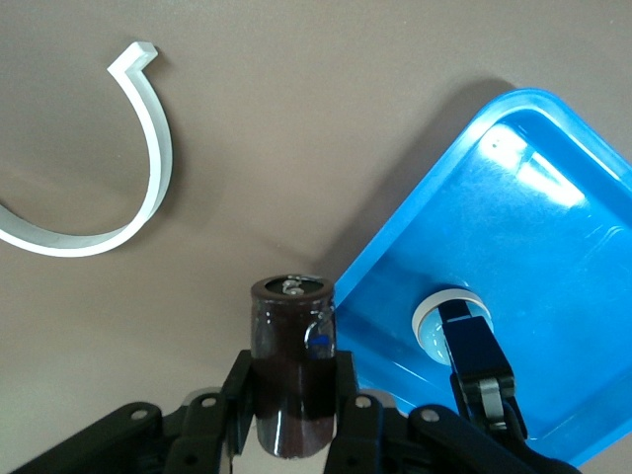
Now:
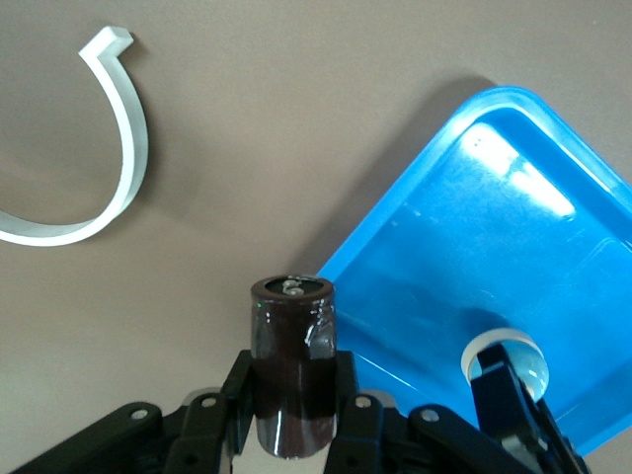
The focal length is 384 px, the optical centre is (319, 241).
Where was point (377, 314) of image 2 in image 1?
[398, 314]
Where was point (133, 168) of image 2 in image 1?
[160, 179]
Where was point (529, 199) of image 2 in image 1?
[547, 198]
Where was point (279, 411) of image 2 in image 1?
moved
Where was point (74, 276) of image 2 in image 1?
[100, 285]
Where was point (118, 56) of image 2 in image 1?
[142, 70]
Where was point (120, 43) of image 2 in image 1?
[146, 58]
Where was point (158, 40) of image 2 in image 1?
[181, 53]
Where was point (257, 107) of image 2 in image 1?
[279, 115]
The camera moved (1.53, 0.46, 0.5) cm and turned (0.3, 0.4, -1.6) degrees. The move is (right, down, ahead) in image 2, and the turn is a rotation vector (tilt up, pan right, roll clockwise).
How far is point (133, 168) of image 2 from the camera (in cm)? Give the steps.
In image 1: (160, 179)
Lens distortion: small
With the camera's turn undone = (160, 179) rotated by (-0.3, -0.4, 1.6) degrees = (159, 176)
Shift in x = 159 - 133 = 26 px
Pixels from centre = 159 - 319 = -160 px
Depth = (focal length * move right - pixels from centre * move ahead) / shift = (384 * 1.53 - (-160) * 0.5) / 26 = (587.52 - (-80)) / 26 = 667.52 / 26 = 25.7 cm
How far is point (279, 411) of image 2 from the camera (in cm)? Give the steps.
In image 1: it moved, so can't triangulate
Depth by eye ≈ 12.8 cm
